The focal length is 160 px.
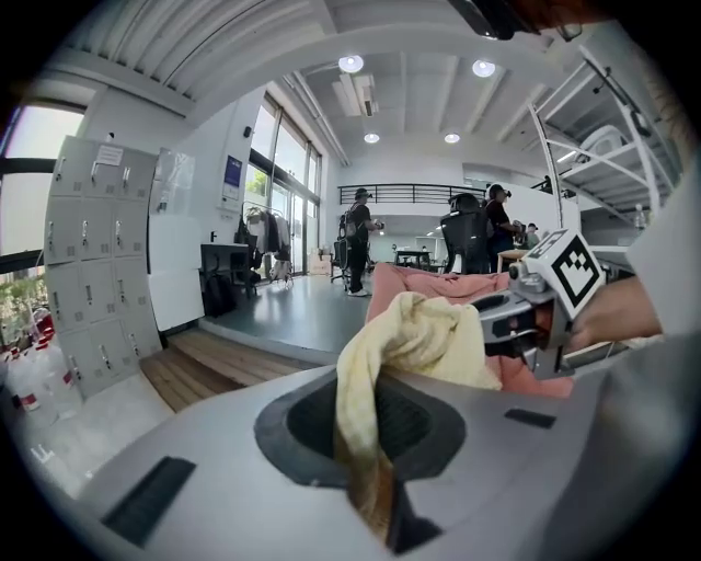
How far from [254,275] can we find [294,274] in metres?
1.931

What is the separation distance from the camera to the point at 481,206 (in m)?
1.019

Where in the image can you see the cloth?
(367,438)

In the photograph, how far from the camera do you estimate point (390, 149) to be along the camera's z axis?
17.488 feet

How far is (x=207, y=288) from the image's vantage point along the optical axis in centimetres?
133.6

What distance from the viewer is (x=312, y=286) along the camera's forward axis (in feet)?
10.938

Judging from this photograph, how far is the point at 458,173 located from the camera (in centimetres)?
501.2

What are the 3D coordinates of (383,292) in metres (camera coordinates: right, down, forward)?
(0.109, 0.039, 0.550)

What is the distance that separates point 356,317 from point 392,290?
3.796 ft

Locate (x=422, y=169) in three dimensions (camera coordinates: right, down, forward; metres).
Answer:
(2.682, -4.251, 5.290)

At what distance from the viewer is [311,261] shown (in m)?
5.028

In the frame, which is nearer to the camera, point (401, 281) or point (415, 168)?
point (401, 281)

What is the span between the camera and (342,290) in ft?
9.659

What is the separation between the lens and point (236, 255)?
84.38 inches

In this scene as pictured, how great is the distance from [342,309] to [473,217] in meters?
1.583

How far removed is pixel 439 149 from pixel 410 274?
726.3cm

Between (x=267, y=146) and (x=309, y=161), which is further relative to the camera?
(x=309, y=161)

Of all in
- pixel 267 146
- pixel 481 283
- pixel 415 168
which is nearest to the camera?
pixel 481 283
